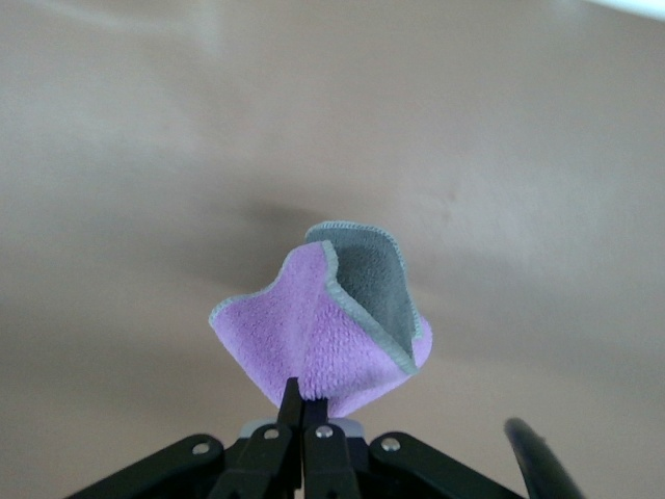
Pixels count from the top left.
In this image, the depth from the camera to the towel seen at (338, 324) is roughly 14.9 cm.
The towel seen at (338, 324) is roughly 8.5 cm across.
